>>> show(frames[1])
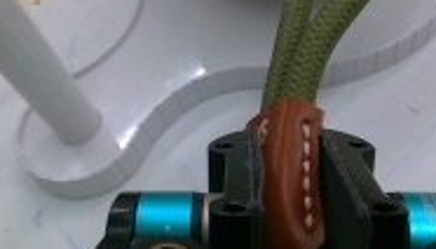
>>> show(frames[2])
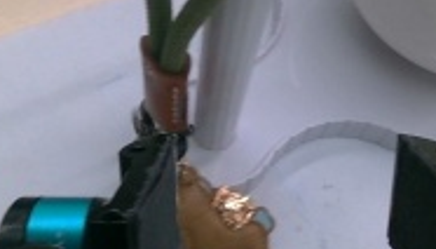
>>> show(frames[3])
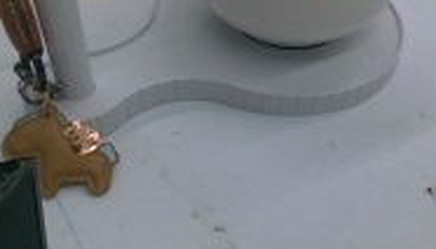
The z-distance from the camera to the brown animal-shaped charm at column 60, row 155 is 26 cm.
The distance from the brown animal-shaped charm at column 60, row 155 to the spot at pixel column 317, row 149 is 14 cm.
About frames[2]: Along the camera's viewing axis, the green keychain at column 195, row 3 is 14 cm out.
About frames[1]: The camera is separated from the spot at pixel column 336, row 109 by 23 cm.
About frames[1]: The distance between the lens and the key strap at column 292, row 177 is 9 cm.
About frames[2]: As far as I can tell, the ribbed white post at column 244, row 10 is 15 cm from the camera.
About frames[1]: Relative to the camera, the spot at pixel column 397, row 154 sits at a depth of 21 cm.
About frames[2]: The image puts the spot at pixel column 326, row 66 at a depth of 26 cm.
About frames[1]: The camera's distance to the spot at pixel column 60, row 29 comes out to 28 cm.
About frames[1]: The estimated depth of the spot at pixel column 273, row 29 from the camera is 24 cm.
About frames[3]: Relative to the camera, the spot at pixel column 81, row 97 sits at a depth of 28 cm.
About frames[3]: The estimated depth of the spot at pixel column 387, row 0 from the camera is 29 cm.
